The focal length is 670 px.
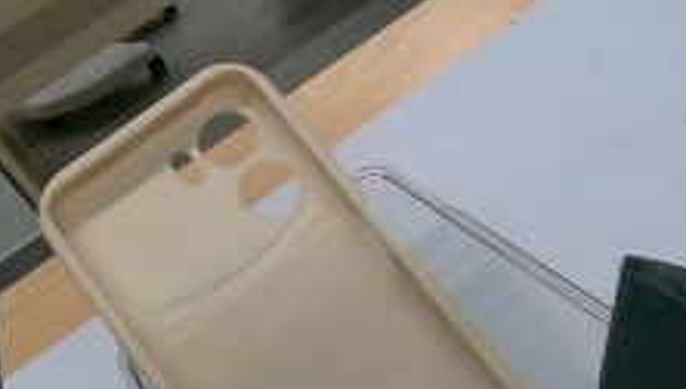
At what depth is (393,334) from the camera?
0.637 ft

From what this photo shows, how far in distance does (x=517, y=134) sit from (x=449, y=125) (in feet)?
0.107

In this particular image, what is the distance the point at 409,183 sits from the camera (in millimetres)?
315

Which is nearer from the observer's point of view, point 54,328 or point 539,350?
point 539,350

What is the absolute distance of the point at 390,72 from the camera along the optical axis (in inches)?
16.52

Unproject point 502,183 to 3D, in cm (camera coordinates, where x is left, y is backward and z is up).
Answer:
(-6.5, -29.9, 0.4)

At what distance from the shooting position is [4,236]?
4.282 feet

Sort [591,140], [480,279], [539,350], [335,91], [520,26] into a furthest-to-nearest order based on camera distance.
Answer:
[335,91] → [520,26] → [591,140] → [480,279] → [539,350]

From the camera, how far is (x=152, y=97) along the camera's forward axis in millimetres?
1748

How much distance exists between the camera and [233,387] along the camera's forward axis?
0.186 m

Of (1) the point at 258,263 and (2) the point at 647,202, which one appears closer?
(1) the point at 258,263

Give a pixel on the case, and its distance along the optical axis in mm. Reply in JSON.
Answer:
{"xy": [313, 353], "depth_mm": 191}

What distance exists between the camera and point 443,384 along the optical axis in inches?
7.52

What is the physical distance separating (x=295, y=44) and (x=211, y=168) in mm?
1559

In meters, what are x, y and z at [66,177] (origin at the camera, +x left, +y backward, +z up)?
(0.083, -0.193, 0.005)

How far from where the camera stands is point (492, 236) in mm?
280

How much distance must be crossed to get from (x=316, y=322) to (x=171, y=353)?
0.043 m

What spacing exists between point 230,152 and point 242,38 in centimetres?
168.0
